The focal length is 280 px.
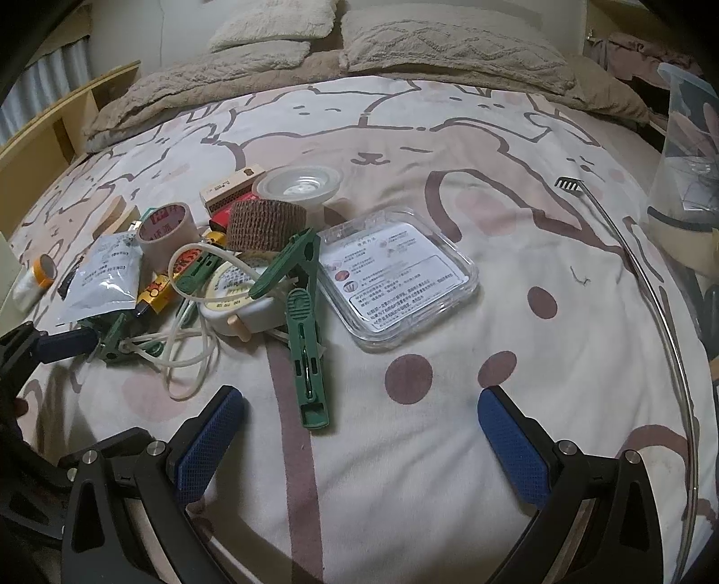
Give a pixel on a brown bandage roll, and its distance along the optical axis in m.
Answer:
(265, 225), 0.124 m

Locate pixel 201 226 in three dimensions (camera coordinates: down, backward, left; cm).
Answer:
(-6.4, -18.2, 12.3)

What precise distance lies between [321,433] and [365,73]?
731 millimetres

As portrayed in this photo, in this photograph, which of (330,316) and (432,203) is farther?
(432,203)

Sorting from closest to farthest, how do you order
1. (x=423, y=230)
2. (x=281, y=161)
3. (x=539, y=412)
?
(x=539, y=412), (x=423, y=230), (x=281, y=161)

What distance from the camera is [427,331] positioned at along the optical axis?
12.0cm

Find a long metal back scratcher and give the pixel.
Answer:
(642, 268)

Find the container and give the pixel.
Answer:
[688,148]

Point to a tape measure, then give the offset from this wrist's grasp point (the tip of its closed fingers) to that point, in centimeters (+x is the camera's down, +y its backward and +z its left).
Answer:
[262, 317], offset (-3.3, 1.8, 4.3)

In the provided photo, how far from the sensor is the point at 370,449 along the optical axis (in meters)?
0.092

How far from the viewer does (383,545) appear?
0.228ft

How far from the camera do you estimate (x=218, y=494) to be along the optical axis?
0.080m

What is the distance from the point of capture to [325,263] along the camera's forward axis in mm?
144

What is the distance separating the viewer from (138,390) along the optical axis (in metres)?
0.105

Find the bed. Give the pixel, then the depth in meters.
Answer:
(450,449), 0.089 meters

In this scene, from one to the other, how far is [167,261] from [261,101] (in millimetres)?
455

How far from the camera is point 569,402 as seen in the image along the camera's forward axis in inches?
3.60

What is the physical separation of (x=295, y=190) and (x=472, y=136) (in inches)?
9.34

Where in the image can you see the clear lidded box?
(396, 274)

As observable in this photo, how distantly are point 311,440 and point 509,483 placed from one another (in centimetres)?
7.7

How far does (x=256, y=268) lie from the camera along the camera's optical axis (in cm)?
12.0

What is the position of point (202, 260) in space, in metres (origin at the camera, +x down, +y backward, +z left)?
(-0.026, -0.131, 0.086)

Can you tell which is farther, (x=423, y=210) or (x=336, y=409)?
(x=423, y=210)
